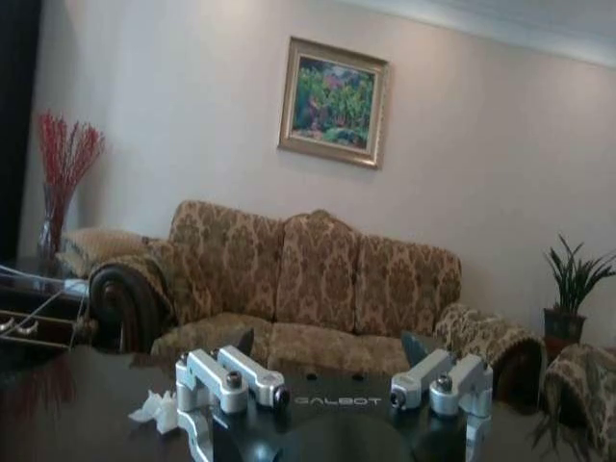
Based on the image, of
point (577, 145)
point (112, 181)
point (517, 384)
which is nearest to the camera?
point (517, 384)

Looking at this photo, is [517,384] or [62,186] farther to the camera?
[62,186]

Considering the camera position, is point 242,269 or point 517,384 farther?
point 242,269

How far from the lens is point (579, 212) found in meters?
2.533

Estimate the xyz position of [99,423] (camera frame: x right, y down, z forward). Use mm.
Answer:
(-446, 302, 649)

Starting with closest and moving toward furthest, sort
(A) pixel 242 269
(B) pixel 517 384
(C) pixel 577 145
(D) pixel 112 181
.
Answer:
(B) pixel 517 384 < (A) pixel 242 269 < (D) pixel 112 181 < (C) pixel 577 145

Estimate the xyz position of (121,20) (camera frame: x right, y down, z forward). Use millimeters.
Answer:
(-1402, -1166, 2292)

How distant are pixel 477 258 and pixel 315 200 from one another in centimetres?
134.6

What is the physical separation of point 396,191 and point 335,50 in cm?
93.7

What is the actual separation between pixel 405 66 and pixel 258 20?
117.4cm

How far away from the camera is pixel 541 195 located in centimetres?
252.1

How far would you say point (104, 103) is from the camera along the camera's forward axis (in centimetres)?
228.3

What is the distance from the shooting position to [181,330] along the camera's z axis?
1.455 meters

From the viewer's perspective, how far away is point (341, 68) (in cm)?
240.6

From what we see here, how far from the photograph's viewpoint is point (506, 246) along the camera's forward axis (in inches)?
98.39

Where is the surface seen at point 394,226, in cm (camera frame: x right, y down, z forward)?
(64.5, -3.0, 244.9)

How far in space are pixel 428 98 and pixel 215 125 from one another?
5.487ft

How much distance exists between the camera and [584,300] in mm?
2565

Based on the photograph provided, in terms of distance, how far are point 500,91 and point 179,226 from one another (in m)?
2.562

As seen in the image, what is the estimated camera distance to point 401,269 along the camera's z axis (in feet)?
6.925

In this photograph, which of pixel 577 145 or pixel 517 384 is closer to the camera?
pixel 517 384

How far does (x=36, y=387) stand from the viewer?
74.0cm

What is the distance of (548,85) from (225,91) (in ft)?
8.485
